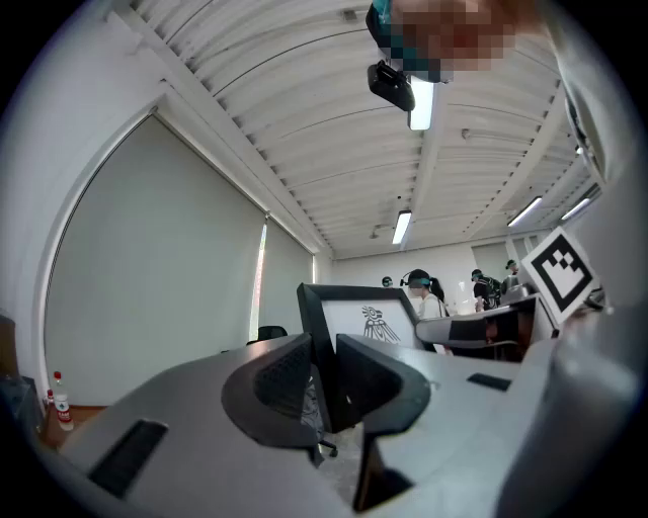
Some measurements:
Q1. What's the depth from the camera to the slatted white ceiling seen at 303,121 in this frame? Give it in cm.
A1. 126.2 cm

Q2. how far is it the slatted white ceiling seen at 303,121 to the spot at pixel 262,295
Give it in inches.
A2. 81.7 in

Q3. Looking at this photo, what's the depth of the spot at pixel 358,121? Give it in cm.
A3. 127.2 cm

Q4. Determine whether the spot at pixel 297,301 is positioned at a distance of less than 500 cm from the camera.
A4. Yes

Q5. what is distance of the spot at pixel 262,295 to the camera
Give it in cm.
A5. 186.7 cm

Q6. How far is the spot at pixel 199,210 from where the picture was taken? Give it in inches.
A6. 44.9 in

